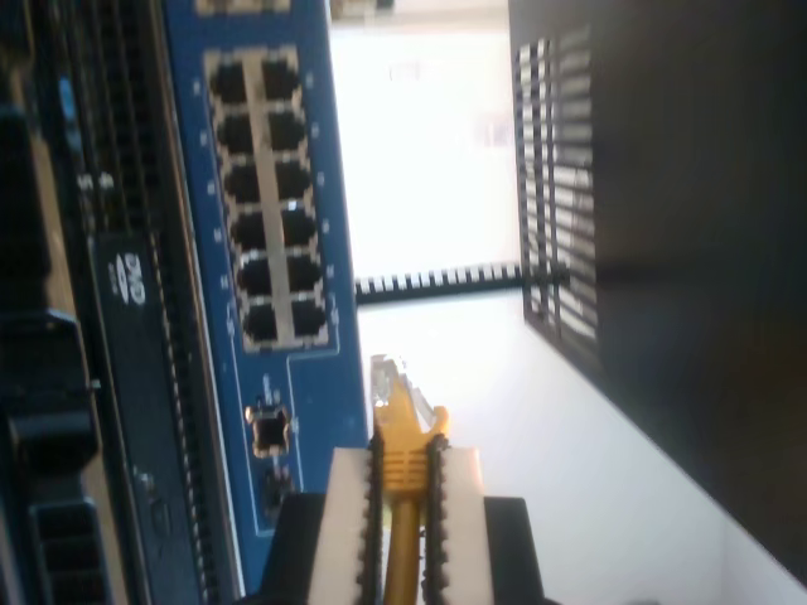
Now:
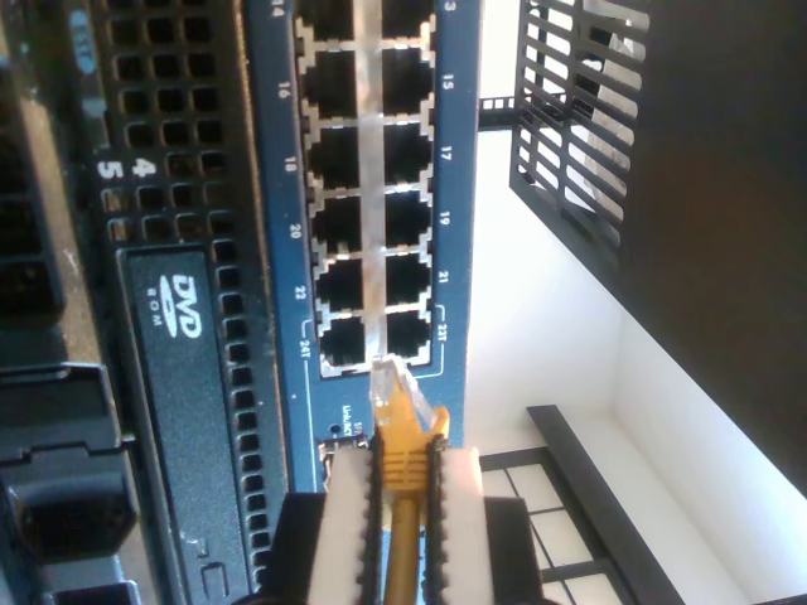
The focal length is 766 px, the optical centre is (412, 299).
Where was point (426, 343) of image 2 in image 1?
[324, 326]
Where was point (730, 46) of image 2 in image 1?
[642, 153]
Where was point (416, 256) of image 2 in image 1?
[308, 255]
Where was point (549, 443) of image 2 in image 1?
out of view
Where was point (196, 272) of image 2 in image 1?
[140, 253]
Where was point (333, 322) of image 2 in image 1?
[251, 307]
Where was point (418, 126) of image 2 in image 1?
[298, 159]
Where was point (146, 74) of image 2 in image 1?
[108, 119]
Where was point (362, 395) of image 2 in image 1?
[277, 369]
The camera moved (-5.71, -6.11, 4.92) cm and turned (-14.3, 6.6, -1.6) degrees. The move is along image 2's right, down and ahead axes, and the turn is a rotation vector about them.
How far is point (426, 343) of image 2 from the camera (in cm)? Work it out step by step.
Same point in image 1: (324, 326)
Lens distortion: small
Corrected for the turn = (324, 326) rotated by (14.3, -6.6, 1.6) degrees = (231, 127)
Shift in y = 127 - 343 = -216 px
Pixels from centre = 127 - 299 = -172 px
Depth = (focal length × move down - pixels from centre × move ahead) / shift = (766 × (-6.11) - (-172) × 4.92) / (-216) = (-4680.26 - (-846.24)) / (-216) = -3834.02 / (-216) = 17.8 cm
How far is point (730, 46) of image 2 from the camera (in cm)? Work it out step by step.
Same point in image 1: (642, 153)
Lens distortion: small
Corrected for the turn = (642, 153) rotated by (14.3, -6.6, 1.6) degrees = (570, -46)
Shift in x = 570 - 730 = -160 px
Pixels from centre = 570 - 412 = 158 px
Depth = (focal length × move right - pixels from centre × move ahead) / shift = (766 × (-5.71) - 158 × 4.92) / (-160) = (-4373.86 - 777.36) / (-160) = -5151.22 / (-160) = 32.2 cm
